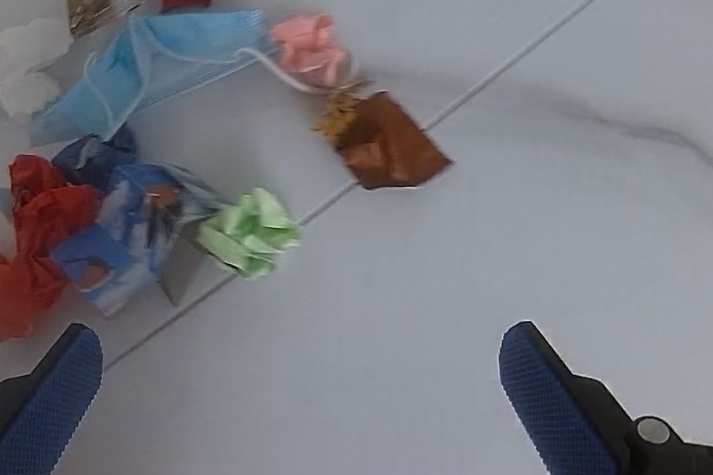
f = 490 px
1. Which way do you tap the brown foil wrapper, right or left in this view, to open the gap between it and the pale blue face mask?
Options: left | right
right
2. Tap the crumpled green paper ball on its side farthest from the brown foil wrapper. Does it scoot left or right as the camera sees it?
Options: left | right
right
